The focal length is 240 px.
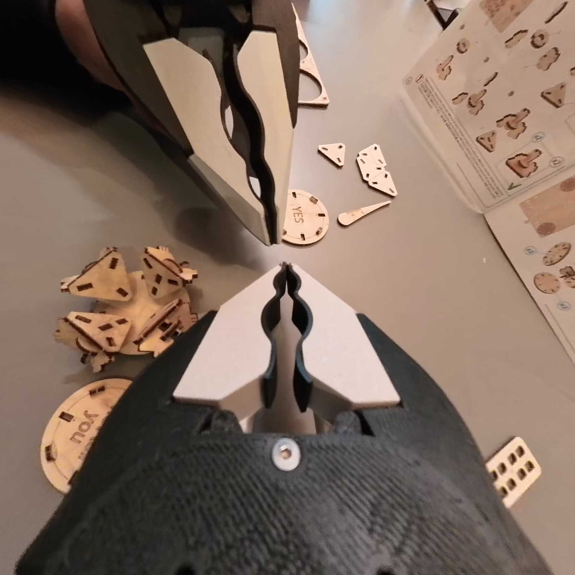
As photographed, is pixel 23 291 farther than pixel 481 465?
Yes

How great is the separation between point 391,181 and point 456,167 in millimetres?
82

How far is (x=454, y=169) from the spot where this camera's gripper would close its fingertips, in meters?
0.229

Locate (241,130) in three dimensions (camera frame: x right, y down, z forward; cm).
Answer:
(-2.8, -9.7, 14.9)

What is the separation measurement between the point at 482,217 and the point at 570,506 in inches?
9.27

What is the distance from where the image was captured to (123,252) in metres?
0.161

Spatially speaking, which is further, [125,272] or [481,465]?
[125,272]

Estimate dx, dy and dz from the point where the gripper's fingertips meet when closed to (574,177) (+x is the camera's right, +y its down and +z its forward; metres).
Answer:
(0.232, -0.074, 0.043)

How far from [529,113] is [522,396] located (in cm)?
23.5

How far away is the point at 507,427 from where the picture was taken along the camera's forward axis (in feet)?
0.571

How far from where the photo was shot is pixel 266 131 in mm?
127

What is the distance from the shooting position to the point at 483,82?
0.223 metres

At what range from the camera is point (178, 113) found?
0.108 meters

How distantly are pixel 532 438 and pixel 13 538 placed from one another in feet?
1.013

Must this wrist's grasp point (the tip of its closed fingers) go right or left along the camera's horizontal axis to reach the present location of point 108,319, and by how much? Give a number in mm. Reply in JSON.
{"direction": "left", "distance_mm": 95}

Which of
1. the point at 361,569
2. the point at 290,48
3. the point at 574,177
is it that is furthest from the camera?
the point at 574,177

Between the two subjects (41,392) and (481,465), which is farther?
(41,392)

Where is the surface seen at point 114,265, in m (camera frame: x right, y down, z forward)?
(-0.094, -0.012, 0.131)

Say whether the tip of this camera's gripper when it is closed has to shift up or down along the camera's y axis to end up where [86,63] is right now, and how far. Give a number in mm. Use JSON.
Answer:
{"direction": "up", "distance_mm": 126}

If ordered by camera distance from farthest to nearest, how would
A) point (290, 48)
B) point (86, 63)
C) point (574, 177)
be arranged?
point (574, 177) → point (86, 63) → point (290, 48)

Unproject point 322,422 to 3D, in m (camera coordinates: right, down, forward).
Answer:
(0.021, 0.080, 0.144)

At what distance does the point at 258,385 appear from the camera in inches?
2.71

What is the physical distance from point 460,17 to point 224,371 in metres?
0.368

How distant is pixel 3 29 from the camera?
0.510 ft

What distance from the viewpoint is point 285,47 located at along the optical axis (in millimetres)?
121

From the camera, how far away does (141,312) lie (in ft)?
0.478
